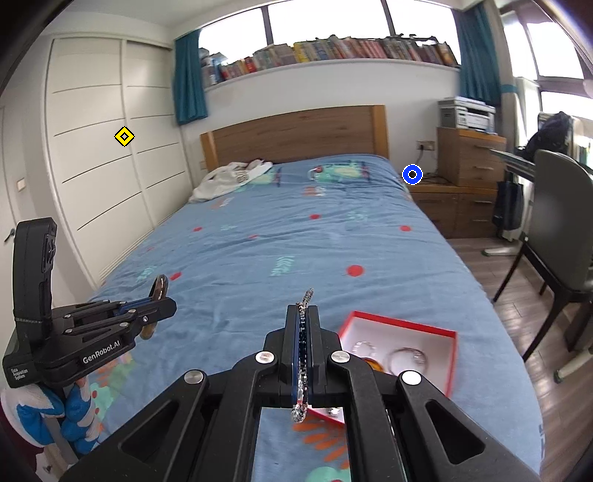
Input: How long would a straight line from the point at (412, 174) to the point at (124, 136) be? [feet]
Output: Around 7ft
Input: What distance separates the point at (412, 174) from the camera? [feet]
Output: Around 5ft
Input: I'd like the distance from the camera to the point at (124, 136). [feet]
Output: Around 4ft
